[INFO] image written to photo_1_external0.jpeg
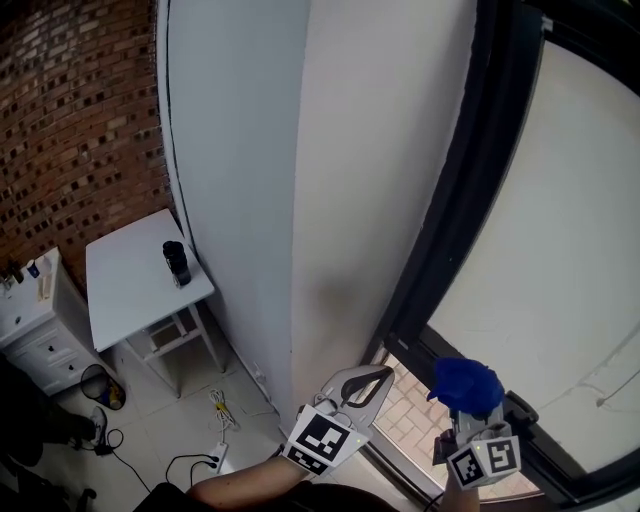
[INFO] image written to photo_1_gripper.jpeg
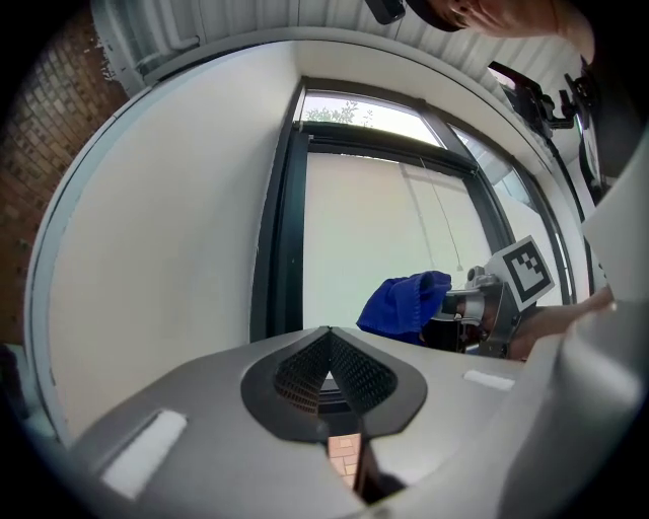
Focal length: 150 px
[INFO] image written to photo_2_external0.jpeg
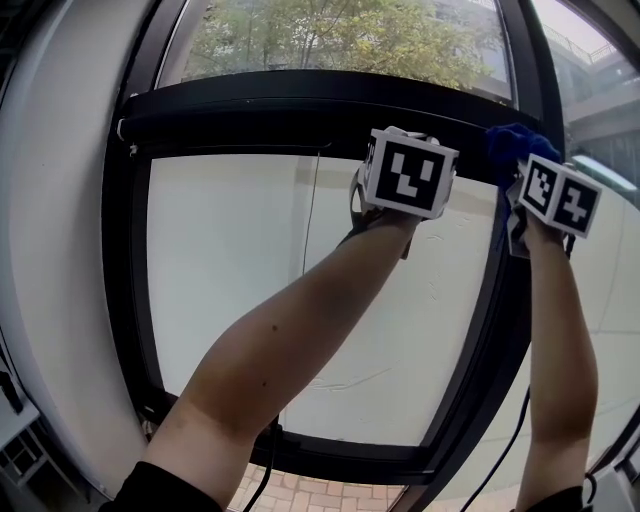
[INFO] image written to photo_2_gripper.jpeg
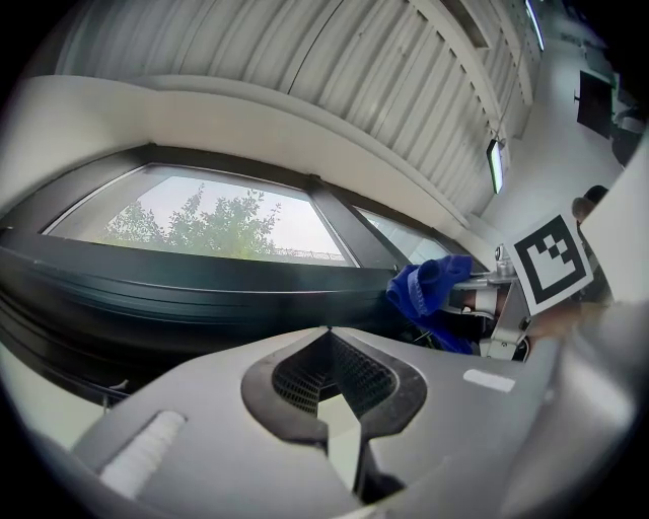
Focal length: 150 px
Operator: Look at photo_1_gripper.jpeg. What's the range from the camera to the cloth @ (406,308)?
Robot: 13.5 cm
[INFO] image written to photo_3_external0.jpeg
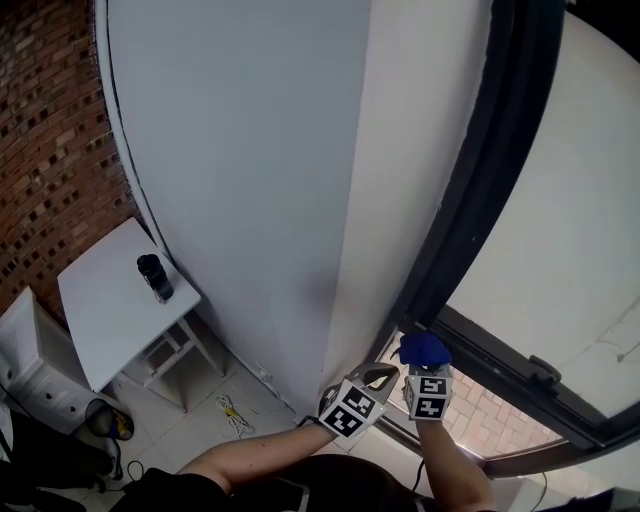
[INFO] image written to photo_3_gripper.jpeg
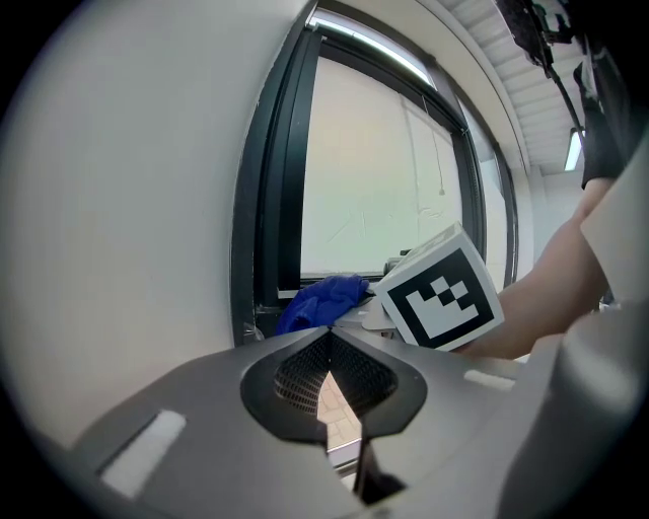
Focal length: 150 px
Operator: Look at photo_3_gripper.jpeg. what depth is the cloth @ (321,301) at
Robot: 16.4 cm
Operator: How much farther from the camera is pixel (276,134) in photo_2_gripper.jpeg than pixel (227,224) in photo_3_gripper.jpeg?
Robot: 46.9 cm
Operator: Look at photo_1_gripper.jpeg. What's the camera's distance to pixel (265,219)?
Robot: 31.3 cm
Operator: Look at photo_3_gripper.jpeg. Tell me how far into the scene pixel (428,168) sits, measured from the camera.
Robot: 48.1 cm
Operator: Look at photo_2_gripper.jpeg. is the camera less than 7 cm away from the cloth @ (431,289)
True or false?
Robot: false
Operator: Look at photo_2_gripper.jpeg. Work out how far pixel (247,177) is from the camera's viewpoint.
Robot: 69.6 cm
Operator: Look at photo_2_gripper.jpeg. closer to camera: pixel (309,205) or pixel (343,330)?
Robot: pixel (343,330)
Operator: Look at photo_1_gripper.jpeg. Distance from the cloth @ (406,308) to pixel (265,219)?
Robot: 30.3 cm
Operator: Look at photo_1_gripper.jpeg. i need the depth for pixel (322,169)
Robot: 49.5 cm
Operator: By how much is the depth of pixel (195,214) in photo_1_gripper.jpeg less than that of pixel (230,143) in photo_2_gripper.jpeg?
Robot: 46.9 cm
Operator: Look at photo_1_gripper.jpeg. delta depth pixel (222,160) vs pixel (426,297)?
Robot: 2.6 cm
